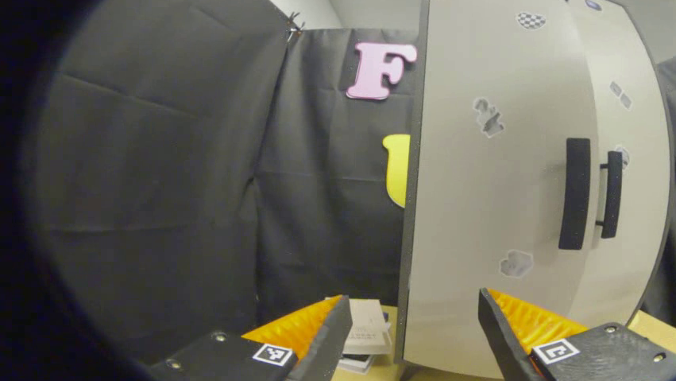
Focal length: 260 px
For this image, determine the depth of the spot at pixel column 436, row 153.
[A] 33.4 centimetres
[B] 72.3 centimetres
A
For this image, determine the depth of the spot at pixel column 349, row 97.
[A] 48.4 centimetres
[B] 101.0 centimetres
B
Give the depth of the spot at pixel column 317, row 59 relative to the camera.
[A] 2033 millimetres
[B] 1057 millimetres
B
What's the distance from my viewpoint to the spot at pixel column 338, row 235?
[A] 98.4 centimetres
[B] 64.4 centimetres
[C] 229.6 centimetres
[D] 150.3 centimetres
A
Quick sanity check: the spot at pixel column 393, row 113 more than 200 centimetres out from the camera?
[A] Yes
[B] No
B
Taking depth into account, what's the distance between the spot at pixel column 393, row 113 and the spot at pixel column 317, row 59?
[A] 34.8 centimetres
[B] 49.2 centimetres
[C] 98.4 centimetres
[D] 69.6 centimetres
B
